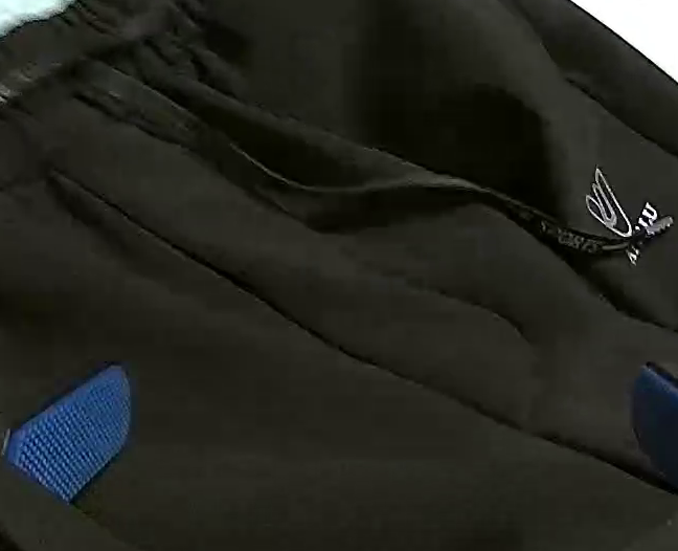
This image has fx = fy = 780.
Prompt: Looking at this photo, what's the depth of the surface at 652,109 (centimeters)?
Response: 30.7 cm.

Prompt: Estimate the distance between the camera and the surface at 9,97. Answer in centimeters.
Response: 21.0 cm.

Prompt: Where along the depth axis is the surface at 409,530, counting from the camera (centimeters)?
Response: 16.5 cm.

Prompt: From the camera, how far is the surface at 509,234 (centimeters)?
Response: 24.1 cm.

Prompt: How far from the surface at 409,530 is the surface at 653,229 (centimeters)?
Response: 17.3 cm.

Prompt: What's the range from the camera to the surface at 653,229 (centimeters)?
Response: 28.2 cm.

